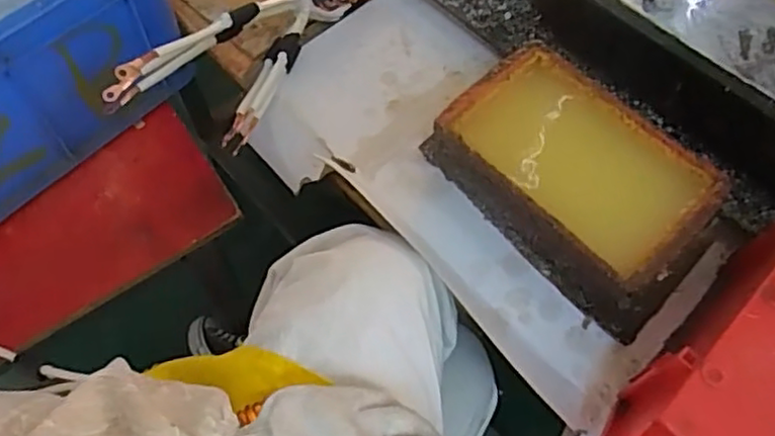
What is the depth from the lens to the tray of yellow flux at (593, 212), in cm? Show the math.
Opposite edges: (467, 88), (685, 275)
True size across the line of sight ≈ 23.6 cm
Size in pixels = √((685 - 467)² + (275 - 88)²) = 287 px
Focal length ≈ 660 px
Distance from the camera = focal length × true size / size in pixels = 660 × 23.6 / 287 = 54.3 cm
